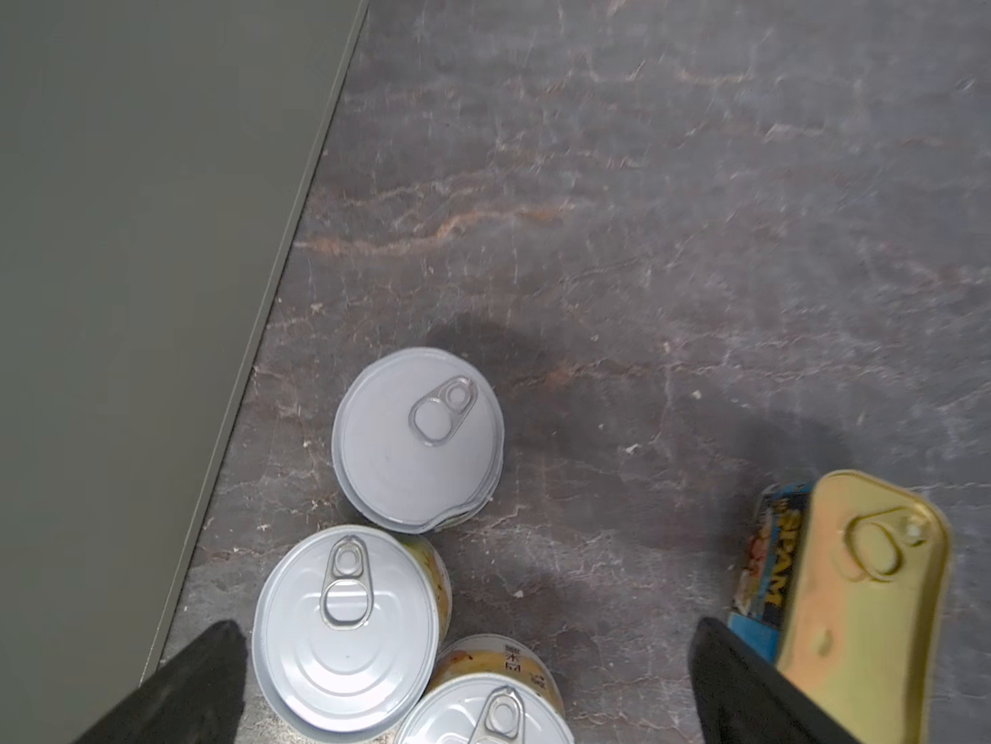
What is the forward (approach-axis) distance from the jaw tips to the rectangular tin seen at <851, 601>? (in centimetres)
7 centimetres

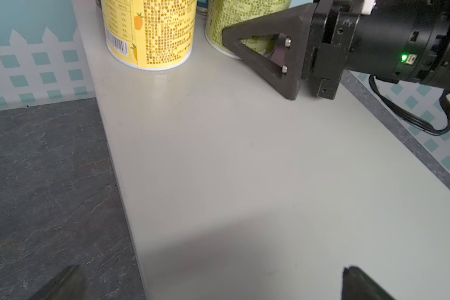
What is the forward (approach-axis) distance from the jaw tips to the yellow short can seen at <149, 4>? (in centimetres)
13 centimetres

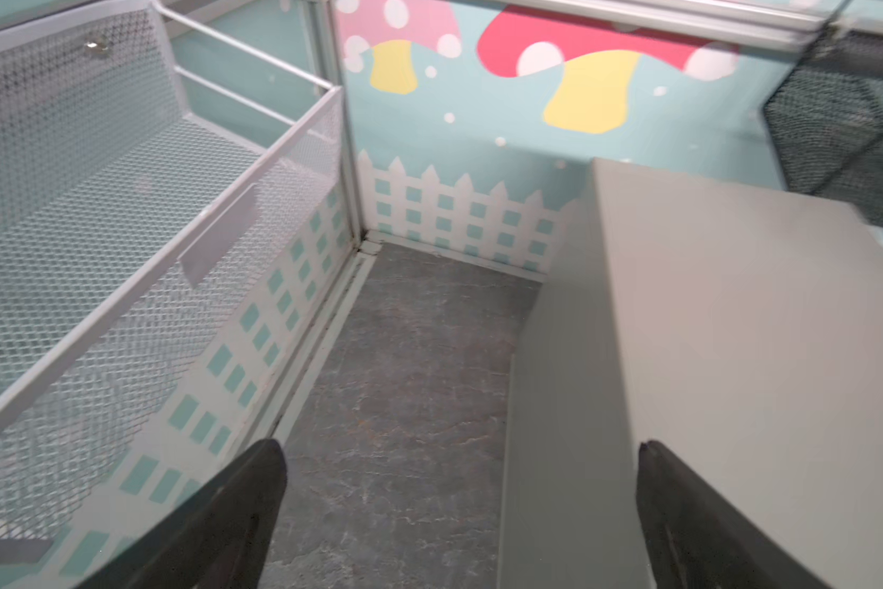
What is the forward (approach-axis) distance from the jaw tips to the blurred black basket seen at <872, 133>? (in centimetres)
21 centimetres

